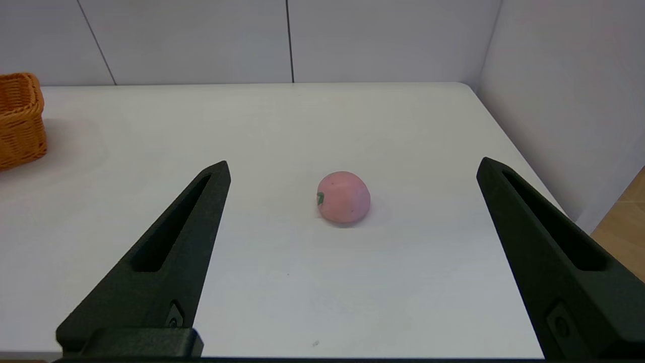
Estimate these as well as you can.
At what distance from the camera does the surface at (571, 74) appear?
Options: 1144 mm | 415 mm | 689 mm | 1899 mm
415 mm

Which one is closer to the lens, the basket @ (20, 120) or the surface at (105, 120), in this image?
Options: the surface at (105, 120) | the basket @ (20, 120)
the basket @ (20, 120)

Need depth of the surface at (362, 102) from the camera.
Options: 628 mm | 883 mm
628 mm

